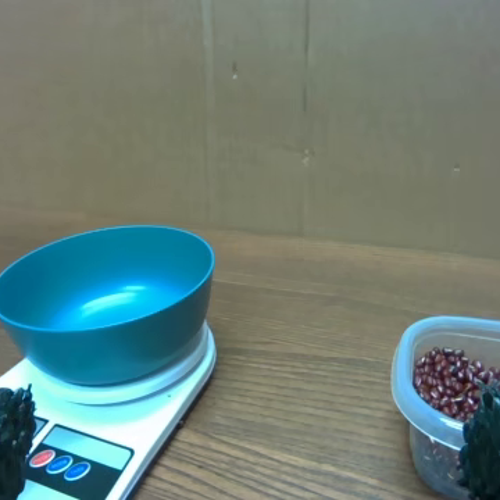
Operator check: the bowl @ 100,300 left or right of TCP? left
The bowl @ 100,300 — depth? 420 mm
